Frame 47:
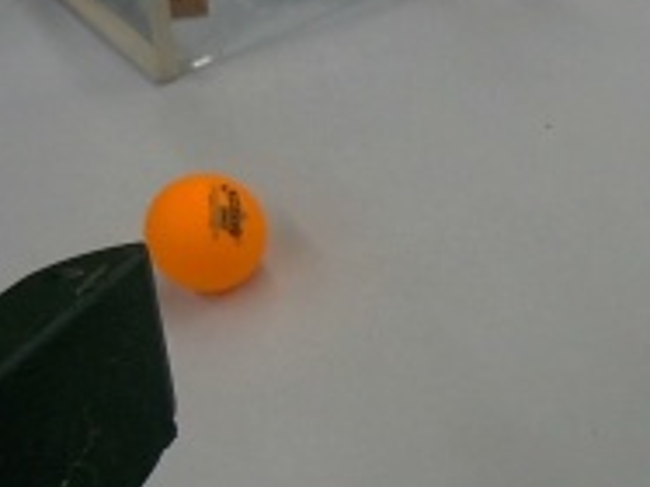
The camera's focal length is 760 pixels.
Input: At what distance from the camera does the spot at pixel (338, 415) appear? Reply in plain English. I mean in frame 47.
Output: Approximately 23.9 cm.
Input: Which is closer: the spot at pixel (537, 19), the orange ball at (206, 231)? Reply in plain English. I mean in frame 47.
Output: Going with the orange ball at (206, 231).
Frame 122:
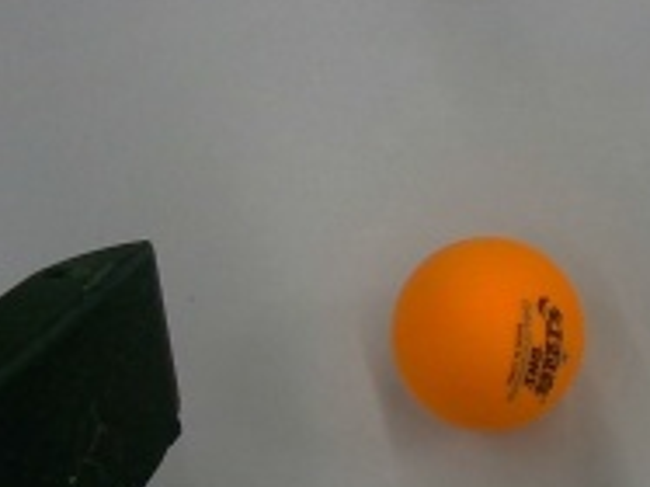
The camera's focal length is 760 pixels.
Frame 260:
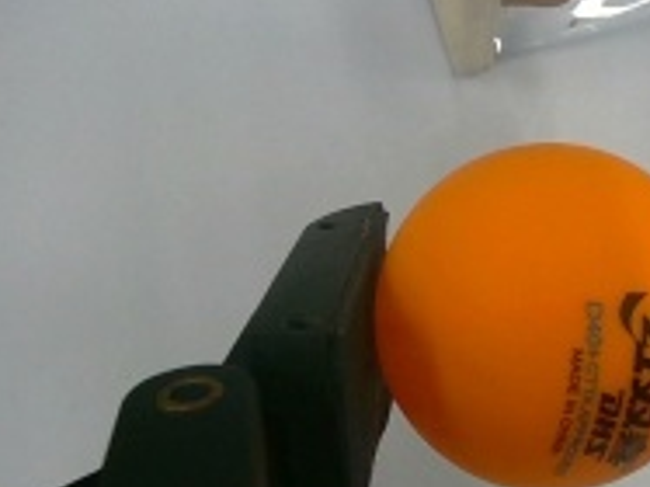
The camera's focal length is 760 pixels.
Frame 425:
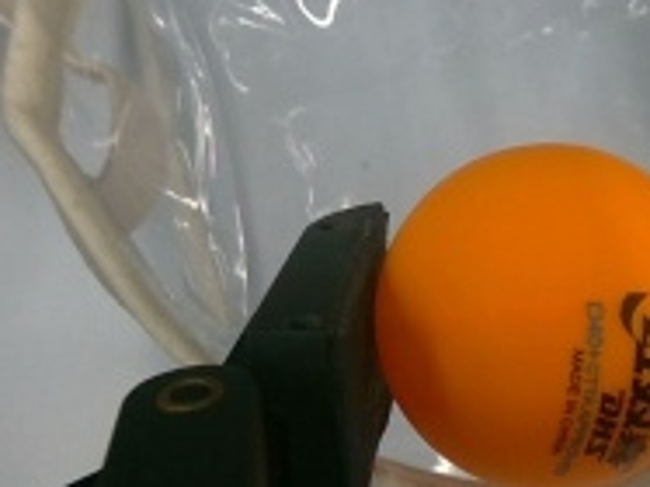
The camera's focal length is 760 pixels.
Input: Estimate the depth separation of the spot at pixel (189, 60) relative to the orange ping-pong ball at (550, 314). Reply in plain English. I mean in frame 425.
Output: 27.4 cm.
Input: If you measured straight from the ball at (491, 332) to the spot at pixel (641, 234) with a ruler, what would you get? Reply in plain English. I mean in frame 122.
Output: They're about 6.5 cm apart.
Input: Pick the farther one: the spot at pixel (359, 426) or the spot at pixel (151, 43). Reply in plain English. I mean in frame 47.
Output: That would be the spot at pixel (151, 43).
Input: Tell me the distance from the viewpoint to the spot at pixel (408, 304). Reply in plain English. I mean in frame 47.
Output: Close to 26.7 cm.
